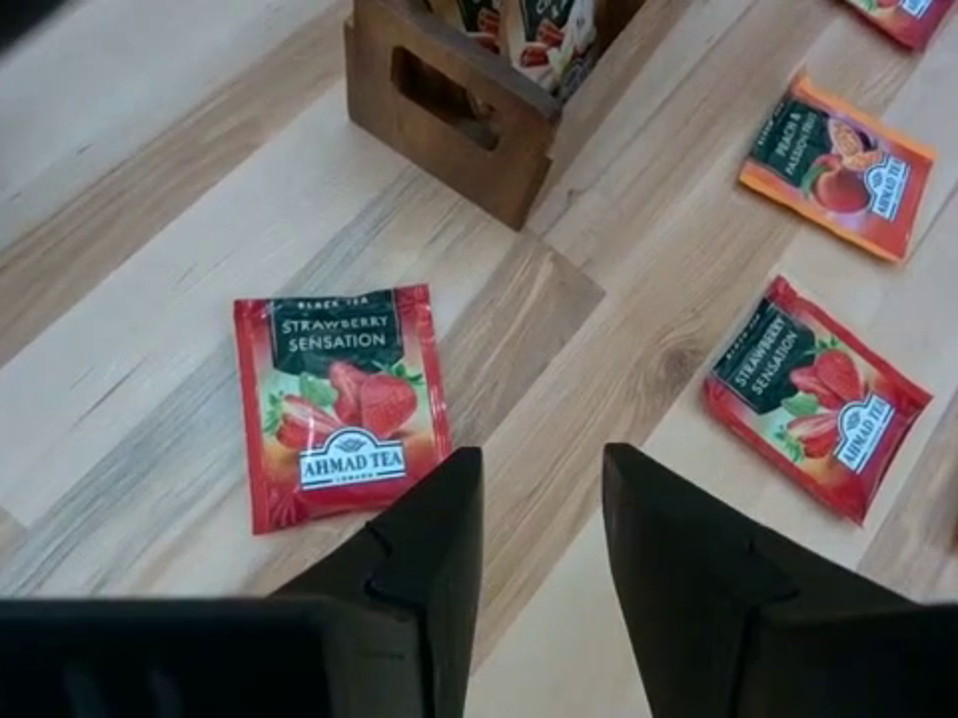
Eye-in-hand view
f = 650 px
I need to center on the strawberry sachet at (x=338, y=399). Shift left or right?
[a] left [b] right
[a] left
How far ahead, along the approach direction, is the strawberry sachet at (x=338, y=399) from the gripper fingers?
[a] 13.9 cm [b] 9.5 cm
[b] 9.5 cm
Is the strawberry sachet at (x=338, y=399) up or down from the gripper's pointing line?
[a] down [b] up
[a] down
